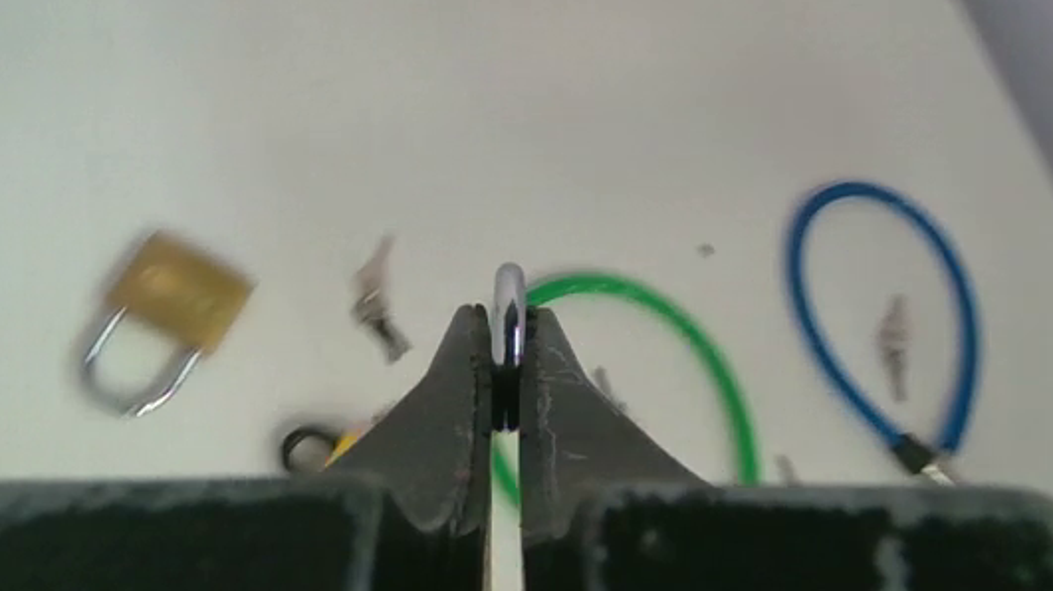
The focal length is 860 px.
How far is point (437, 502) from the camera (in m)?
0.07
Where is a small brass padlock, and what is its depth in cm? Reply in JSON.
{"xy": [179, 288], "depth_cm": 49.3}
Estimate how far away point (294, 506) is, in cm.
3.4
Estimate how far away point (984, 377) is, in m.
0.67
